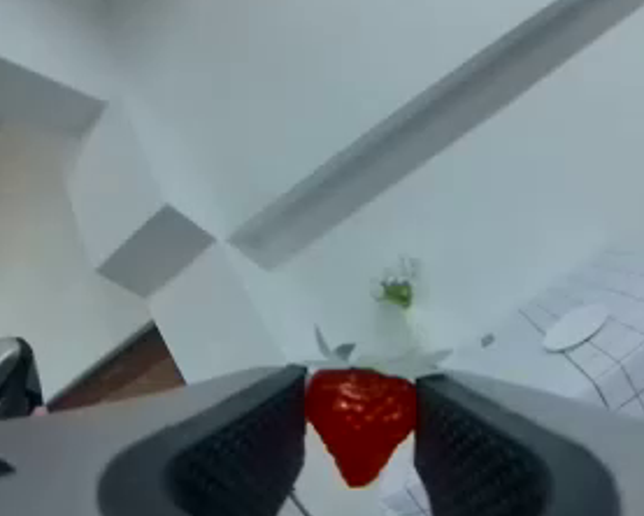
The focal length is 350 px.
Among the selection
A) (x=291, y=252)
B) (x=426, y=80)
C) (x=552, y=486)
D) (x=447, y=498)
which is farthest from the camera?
(x=291, y=252)

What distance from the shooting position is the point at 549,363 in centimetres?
60.2

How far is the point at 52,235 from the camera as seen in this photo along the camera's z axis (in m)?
1.516

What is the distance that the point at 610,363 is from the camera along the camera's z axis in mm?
450

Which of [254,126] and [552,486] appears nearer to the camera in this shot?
[552,486]

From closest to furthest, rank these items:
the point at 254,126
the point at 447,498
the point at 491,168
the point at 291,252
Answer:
the point at 447,498 < the point at 491,168 < the point at 254,126 < the point at 291,252

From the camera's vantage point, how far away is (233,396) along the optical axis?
0.095 metres

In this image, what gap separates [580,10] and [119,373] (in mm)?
2447

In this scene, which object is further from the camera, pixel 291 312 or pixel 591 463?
pixel 291 312

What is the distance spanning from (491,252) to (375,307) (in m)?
0.417

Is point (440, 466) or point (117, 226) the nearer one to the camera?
point (440, 466)

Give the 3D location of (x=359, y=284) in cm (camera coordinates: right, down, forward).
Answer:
(12.2, 9.1, 117.3)

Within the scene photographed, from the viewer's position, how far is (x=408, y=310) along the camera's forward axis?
103.1 cm

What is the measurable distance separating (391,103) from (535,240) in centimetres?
62.4

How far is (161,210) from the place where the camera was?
1013 millimetres

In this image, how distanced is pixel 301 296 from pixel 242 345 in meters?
0.259

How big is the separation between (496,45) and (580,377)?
3.115ft

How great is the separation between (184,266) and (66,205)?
83.0 cm

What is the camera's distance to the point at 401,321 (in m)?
1.135

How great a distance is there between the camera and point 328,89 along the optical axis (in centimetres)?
101.3

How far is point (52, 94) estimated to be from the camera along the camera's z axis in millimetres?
947

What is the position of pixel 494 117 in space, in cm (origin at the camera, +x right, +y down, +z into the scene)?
(55.7, -44.6, 98.7)

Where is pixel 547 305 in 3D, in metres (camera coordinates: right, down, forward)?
(0.612, 0.151, 0.860)
